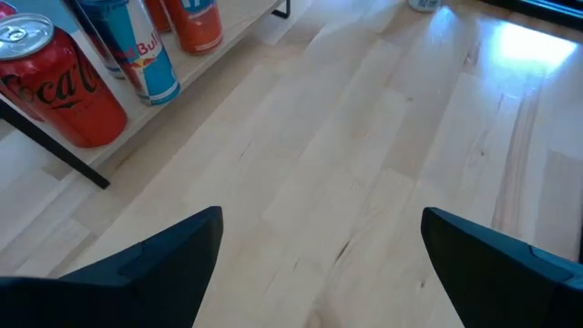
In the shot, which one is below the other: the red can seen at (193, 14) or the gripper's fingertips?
the gripper's fingertips

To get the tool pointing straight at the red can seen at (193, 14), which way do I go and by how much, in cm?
left by 13.0 cm, up by 10.8 cm

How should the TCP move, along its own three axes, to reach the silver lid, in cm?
left by 22.6 cm, up by 8.0 cm, forward by 16.3 cm

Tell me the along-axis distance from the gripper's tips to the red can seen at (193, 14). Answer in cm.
29.0 cm

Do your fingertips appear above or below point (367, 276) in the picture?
above

